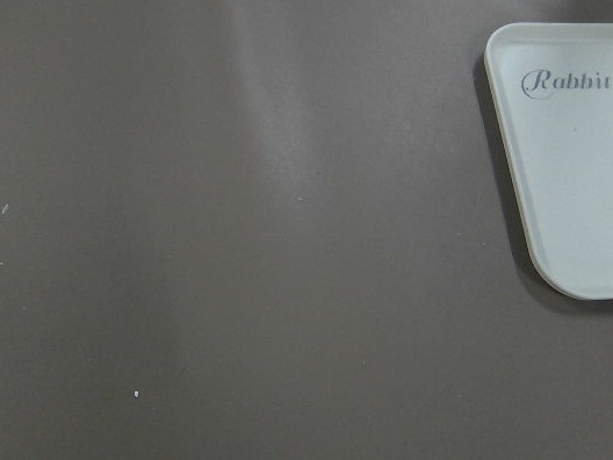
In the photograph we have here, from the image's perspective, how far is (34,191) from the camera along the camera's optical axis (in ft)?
1.146

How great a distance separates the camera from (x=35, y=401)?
0.989 feet

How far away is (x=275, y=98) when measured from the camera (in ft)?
1.296

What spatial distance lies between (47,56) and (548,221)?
376 mm

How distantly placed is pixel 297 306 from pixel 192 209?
0.095 metres

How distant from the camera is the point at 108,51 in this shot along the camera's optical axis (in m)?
0.397

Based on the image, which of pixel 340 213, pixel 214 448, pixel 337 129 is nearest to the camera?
pixel 214 448

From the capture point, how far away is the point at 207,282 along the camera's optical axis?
337mm

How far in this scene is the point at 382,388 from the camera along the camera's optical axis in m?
0.323

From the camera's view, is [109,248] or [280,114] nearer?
[109,248]

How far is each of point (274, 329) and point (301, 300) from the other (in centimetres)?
2.5

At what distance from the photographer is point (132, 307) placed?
0.327m

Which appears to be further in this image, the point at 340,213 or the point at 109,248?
the point at 340,213

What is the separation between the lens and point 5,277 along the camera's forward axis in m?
0.326

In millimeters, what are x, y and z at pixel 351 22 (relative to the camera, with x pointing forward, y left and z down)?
(428, -35, -163)

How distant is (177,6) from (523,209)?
0.298 meters

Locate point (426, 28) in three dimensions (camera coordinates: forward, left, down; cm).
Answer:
(43.3, -9.5, -16.0)

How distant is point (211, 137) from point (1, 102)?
0.149 metres

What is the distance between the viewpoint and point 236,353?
1.058ft

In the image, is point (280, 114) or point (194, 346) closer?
point (194, 346)

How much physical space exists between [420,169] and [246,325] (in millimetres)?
164

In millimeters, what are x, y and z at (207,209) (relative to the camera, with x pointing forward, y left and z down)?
(356, 66, -13)

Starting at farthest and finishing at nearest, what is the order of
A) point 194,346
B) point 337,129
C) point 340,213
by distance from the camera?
point 337,129 → point 340,213 → point 194,346
